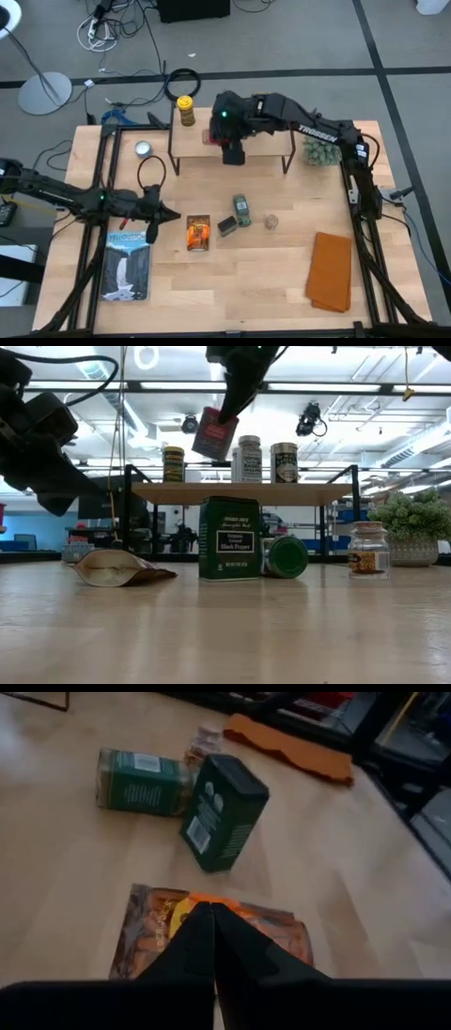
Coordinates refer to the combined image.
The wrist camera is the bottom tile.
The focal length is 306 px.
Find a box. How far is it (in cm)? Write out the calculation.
Location: (223, 811)
Endpoints: (204, 870), (241, 762)
Size in the image = √((241 − 204)² + (870 − 762)²) = 114 px
Physical size ≈ 9.2 cm
Distance from the camera = focal length × physical size / size in the image = 306 × 9.2 / 114 = 24.7 cm
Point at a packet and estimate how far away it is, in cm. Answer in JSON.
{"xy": [157, 923], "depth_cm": 20.9}
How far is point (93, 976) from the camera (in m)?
0.174
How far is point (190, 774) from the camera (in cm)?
29.2
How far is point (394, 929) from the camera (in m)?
0.275
